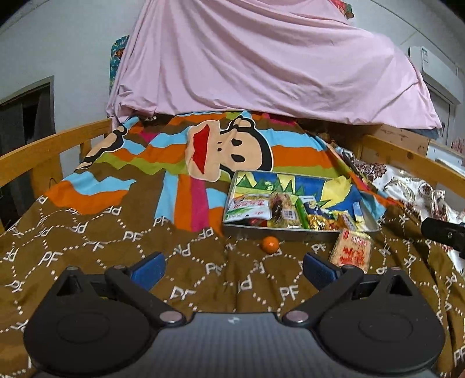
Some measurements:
(1) How wide should I open the fingers to get around the orange ball? (in cm) A rough figure will do.
Solution: Approx. 4 cm
(2) The pink sheet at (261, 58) or the orange ball: which one is farther away from the camera?
Solution: The pink sheet
(3) Find the depth of the snack tray. (in cm) A rough figure will do.
Solution: Approx. 41 cm
(4) In this picture, how far from the camera is the bed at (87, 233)? (in cm) A rough figure will do.
Solution: Approx. 29 cm
